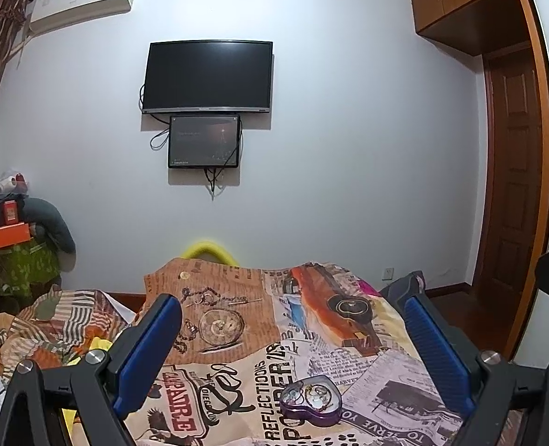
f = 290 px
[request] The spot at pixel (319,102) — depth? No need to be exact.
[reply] roughly 62 in
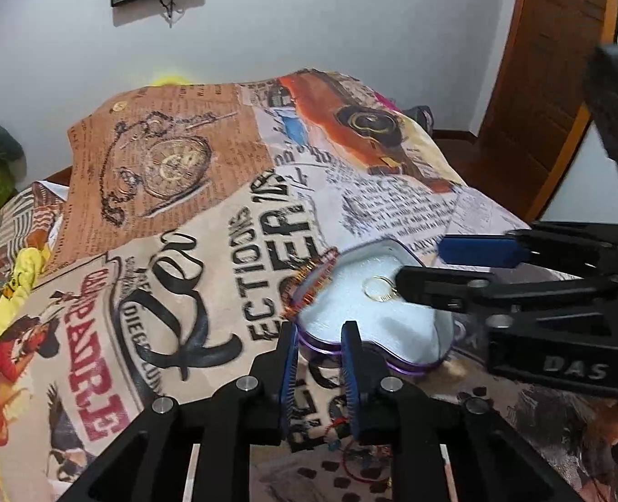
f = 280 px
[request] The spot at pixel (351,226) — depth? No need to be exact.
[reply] roughly 10 in
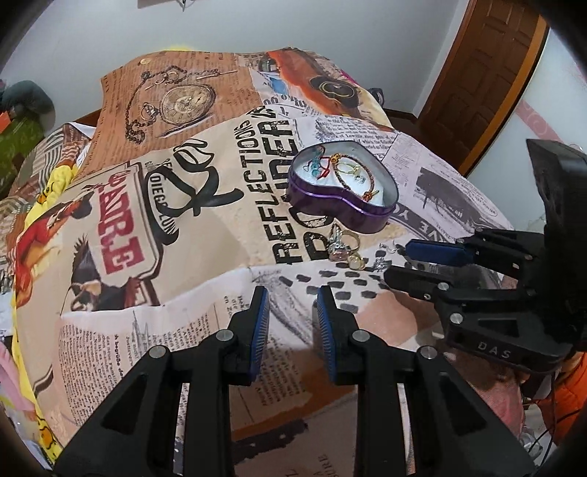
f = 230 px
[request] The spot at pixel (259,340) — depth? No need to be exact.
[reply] roughly 3 in
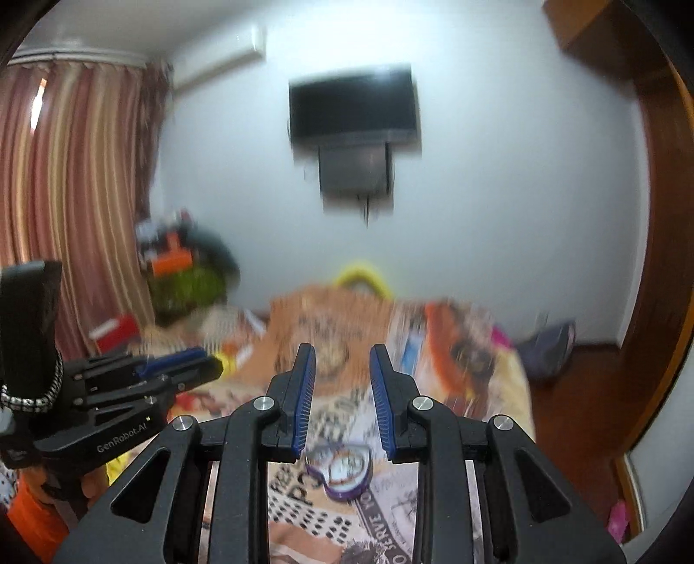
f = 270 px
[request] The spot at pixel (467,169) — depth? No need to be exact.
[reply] roughly 48 in
